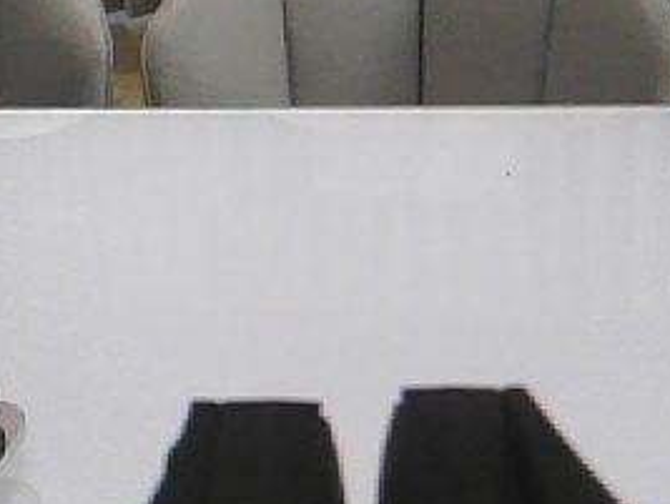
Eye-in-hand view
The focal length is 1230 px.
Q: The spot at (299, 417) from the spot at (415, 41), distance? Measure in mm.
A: 1060mm
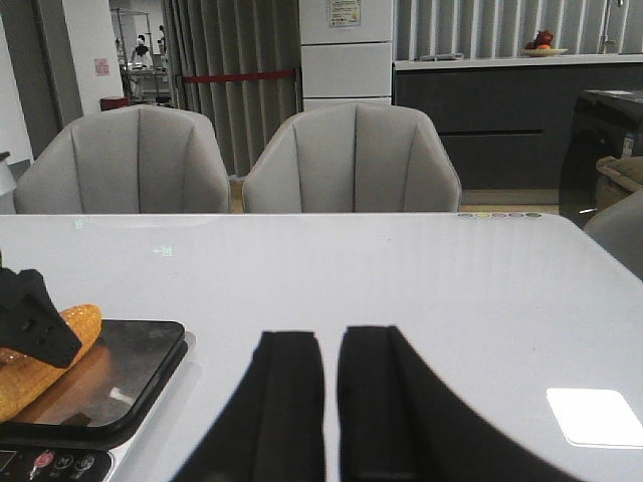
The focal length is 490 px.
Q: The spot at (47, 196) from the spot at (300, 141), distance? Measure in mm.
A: 586mm
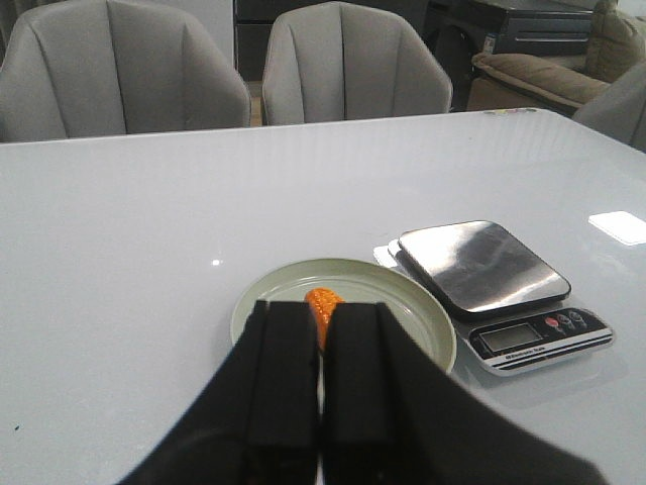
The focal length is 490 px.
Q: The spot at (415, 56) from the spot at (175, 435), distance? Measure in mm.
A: 1243mm
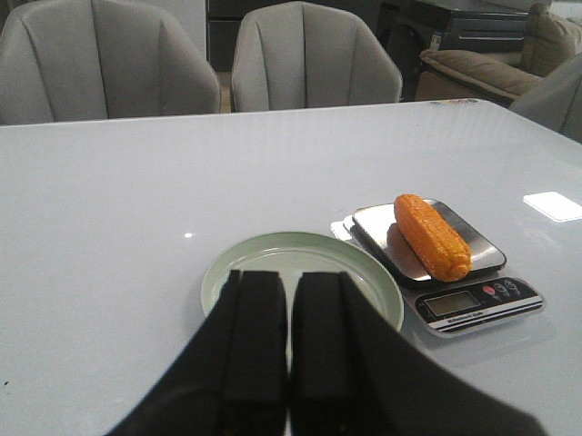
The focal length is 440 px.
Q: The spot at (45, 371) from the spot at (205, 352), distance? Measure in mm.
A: 367mm
